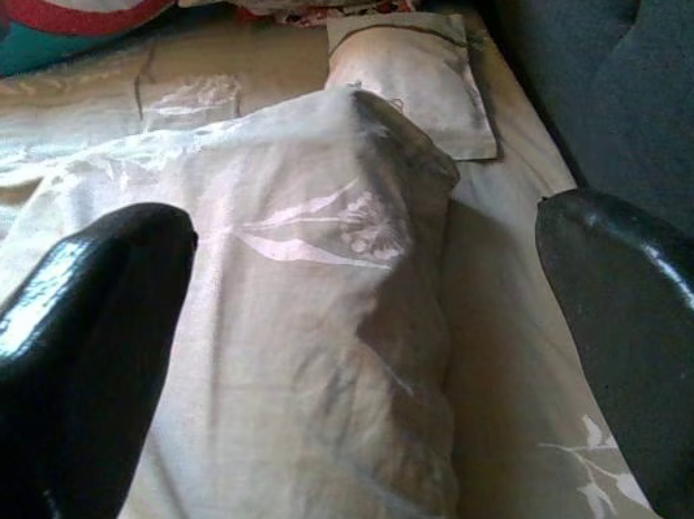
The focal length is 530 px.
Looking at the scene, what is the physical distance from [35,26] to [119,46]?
0.114 meters

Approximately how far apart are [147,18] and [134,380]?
89.0 centimetres

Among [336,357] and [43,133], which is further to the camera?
[43,133]

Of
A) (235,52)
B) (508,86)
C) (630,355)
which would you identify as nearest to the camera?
(630,355)

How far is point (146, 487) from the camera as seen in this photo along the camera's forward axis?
25.8cm

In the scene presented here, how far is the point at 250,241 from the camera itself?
14.28 inches

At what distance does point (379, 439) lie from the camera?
10.15 inches

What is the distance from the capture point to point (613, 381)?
3.04 inches

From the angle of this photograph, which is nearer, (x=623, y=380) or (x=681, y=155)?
(x=623, y=380)

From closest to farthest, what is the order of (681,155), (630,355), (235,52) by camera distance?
(630,355) < (681,155) < (235,52)

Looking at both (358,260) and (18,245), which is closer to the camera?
(358,260)

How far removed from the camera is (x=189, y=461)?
0.857 feet

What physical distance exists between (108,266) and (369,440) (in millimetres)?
213

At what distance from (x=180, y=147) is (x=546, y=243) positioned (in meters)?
0.433

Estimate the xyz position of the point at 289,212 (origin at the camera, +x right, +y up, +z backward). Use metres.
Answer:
(-0.041, 0.033, -0.372)

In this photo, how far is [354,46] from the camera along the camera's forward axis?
2.228ft

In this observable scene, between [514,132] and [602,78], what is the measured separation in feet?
0.557

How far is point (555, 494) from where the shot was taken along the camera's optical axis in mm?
342

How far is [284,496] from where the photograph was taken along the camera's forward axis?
0.239 metres

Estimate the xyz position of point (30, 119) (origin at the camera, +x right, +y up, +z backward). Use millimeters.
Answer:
(-460, 204, -774)

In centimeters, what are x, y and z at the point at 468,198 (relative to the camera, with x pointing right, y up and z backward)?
(12.4, 6.2, -53.0)

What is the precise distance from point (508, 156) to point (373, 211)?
10.60 inches

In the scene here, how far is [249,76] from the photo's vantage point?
0.752m
